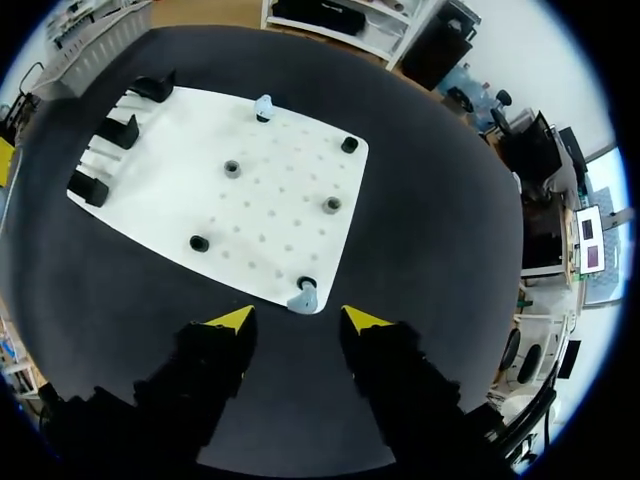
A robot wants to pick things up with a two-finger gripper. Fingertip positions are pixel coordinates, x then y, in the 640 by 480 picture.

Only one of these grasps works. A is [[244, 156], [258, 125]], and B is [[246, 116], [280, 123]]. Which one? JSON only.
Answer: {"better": "B", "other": "finger_hits_object"}

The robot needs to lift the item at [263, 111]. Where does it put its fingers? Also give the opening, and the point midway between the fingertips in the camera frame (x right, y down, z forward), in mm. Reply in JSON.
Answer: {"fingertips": [[242, 116], [284, 119]], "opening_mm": 37, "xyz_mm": [-36, -99, 159]}

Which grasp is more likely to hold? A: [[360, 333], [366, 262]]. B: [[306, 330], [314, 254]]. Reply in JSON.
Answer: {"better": "B", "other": "misses"}

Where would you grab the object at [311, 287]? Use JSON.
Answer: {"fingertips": [[275, 280], [325, 303]]}

